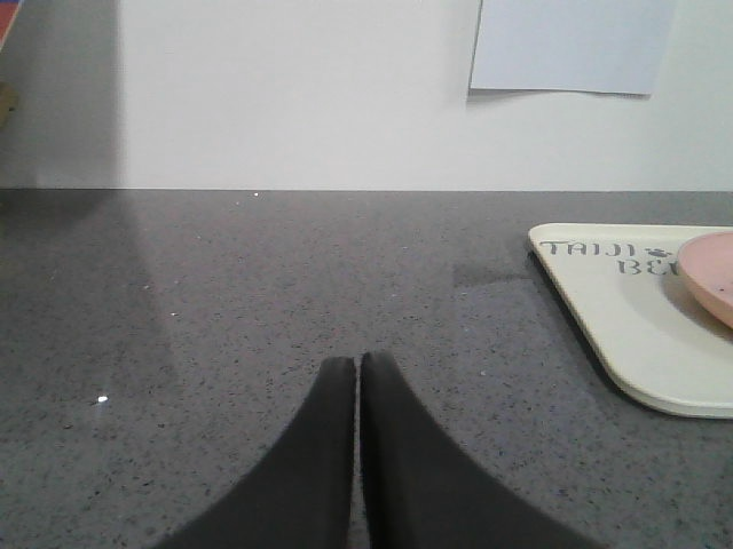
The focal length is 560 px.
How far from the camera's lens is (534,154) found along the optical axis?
0.671m

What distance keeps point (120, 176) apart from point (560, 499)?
1.975 feet

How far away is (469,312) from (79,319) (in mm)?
265

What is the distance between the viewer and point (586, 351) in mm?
349

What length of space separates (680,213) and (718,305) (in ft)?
0.954

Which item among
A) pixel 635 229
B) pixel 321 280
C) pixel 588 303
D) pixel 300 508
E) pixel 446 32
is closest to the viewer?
pixel 300 508

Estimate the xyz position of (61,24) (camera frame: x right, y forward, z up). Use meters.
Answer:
(-0.312, 0.613, 0.244)

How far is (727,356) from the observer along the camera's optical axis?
0.341 m

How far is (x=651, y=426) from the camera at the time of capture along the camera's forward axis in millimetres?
286

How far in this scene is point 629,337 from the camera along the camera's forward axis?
0.360 m

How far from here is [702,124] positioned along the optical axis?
2.158ft

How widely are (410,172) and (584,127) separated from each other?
20.6 cm

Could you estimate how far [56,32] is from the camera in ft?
2.023

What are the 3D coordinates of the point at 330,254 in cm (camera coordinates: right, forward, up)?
(-1.8, 49.1, -0.4)

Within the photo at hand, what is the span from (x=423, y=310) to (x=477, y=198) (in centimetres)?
29.4

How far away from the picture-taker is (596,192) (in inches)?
26.77

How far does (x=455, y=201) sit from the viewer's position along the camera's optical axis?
644 millimetres

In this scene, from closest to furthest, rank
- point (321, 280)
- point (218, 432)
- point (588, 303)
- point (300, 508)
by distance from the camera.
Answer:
point (300, 508) < point (218, 432) < point (588, 303) < point (321, 280)

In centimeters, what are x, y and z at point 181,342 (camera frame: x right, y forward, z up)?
(-10.6, 35.5, -5.8)

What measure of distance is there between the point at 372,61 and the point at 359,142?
0.301 feet

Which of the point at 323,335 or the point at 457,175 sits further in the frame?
the point at 457,175

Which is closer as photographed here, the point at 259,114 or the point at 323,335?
the point at 323,335
